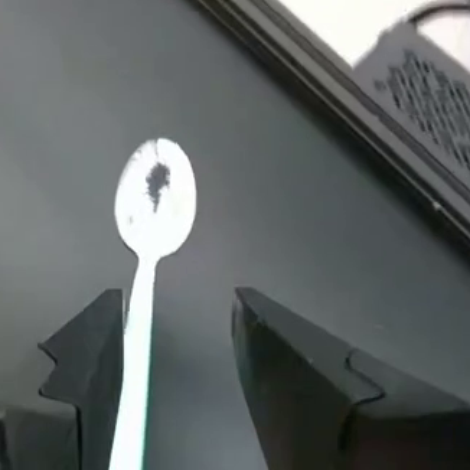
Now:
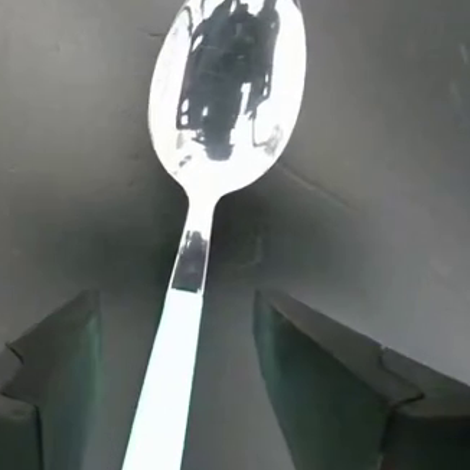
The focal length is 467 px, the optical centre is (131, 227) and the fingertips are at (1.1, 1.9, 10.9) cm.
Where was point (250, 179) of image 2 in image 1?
[175, 246]
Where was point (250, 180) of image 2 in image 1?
[176, 247]
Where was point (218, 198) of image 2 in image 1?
[158, 258]
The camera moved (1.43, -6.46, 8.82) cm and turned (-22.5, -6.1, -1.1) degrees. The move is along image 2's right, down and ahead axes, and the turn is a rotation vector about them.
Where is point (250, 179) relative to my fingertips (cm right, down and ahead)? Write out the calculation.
Same point in image 1: (175, 246)
Lens distortion: small
With the camera's turn undone = (175, 246) rotated by (22.5, 6.1, 1.1) degrees = (233, 55)
Disparity in y = 55 - 179 = -124 px
Pixels from centre = 55 - 227 = -172 px
Depth = (focal length * move down - pixels from centre * move ahead) / disparity = (467 * (-6.46) - (-172) * 8.82) / (-124) = (-3016.82 - (-1517.04)) / (-124) = -1499.78 / (-124) = 12.1 cm
Right of the camera = (x - centre x) * depth / focal length = (250 - 131) * 12.1 / 467 = 3.1 cm
Down from the camera = (y - centre y) * depth / focal length = (179 - 227) * 12.1 / 467 = -1.2 cm
From the fingertips = (right, down, depth) - fingertips = (3.1, -1.2, 12.1) - (1.1, 1.9, 10.9) = (2.0, -3.1, 1.2) cm
If I closed now, would that point be between the fingertips? no
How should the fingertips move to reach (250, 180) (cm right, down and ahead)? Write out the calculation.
Same point in image 1: (176, 247)
Lens distortion: small
With the camera's turn undone = (176, 247) rotated by (22.5, 6.1, 1.1) degrees = (234, 57)
Disparity in y = 57 - 180 = -123 px
Pixels from centre = 57 - 227 = -170 px
Depth = (focal length * move down - pixels from centre * move ahead) / disparity = (467 * (-6.46) - (-170) * 8.82) / (-123) = (-3016.82 - (-1499.4)) / (-123) = -1517.42 / (-123) = 12.3 cm
Right of the camera = (x - centre x) * depth / focal length = (250 - 131) * 12.3 / 467 = 3.1 cm
Down from the camera = (y - centre y) * depth / focal length = (180 - 227) * 12.3 / 467 = -1.2 cm
From the fingertips = (right, down, depth) - fingertips = (3.1, -1.2, 12.3) - (1.1, 1.9, 10.9) = (2.0, -3.1, 1.4) cm
If I closed now, would that point be between the fingertips? no
